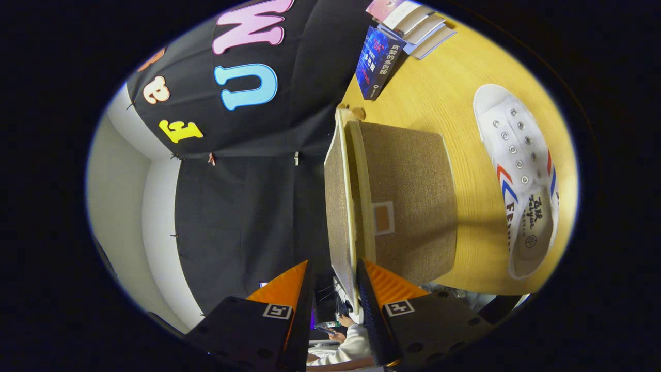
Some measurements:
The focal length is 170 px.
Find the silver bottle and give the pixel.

no silver bottle in view

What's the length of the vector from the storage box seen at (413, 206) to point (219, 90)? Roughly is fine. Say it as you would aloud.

ninety-six centimetres

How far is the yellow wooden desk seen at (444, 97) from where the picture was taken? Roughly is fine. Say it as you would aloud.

twenty-one centimetres

